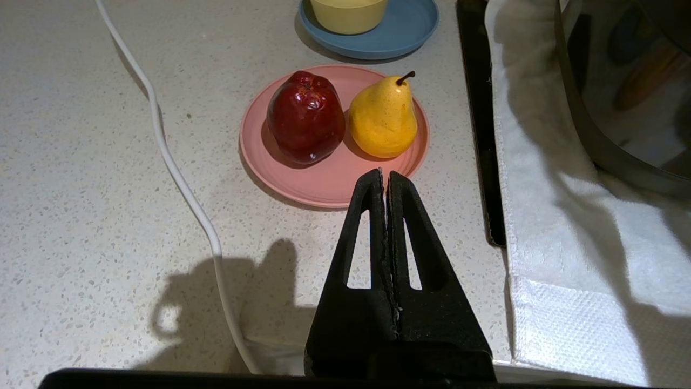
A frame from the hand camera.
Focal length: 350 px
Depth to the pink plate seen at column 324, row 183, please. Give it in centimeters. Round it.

36 cm

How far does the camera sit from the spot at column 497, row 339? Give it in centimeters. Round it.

29 cm

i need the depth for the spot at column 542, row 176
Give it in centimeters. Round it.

37 cm

